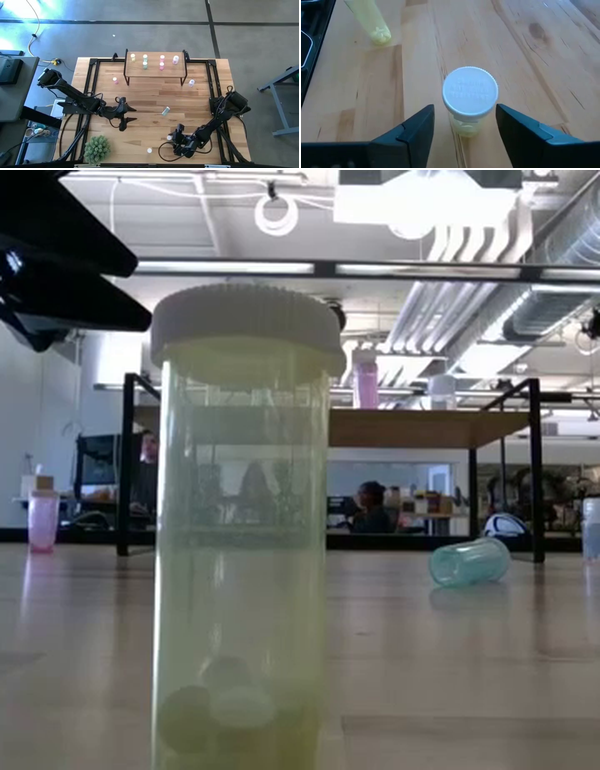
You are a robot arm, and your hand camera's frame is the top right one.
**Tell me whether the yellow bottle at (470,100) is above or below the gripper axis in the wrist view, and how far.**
0.026 metres up.

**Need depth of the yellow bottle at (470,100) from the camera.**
0.066 metres.

